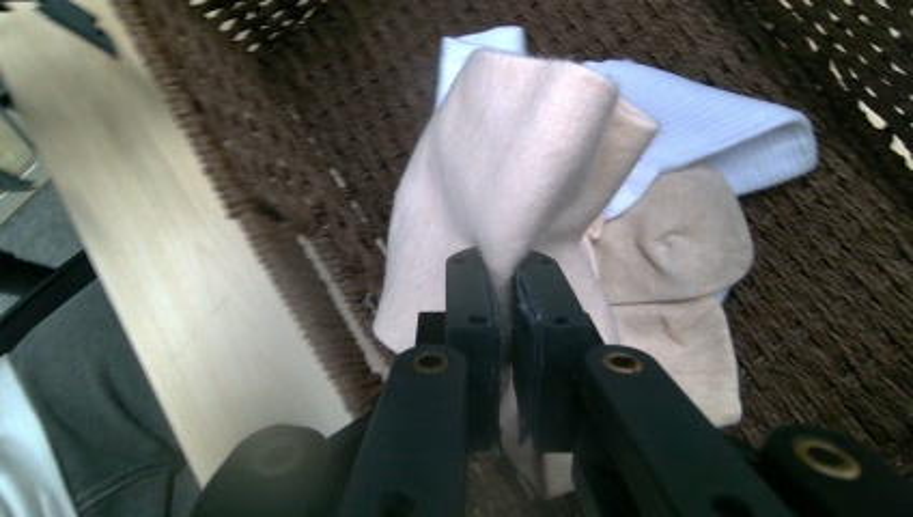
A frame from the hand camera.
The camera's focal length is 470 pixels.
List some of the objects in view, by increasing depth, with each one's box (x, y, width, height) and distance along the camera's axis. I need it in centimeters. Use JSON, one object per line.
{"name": "beige sock", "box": [590, 166, 164, 140], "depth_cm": 21.0}
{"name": "beige sock", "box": [614, 295, 127, 132], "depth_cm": 21.4}
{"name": "brown woven basket", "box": [118, 0, 795, 476], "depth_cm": 28.8}

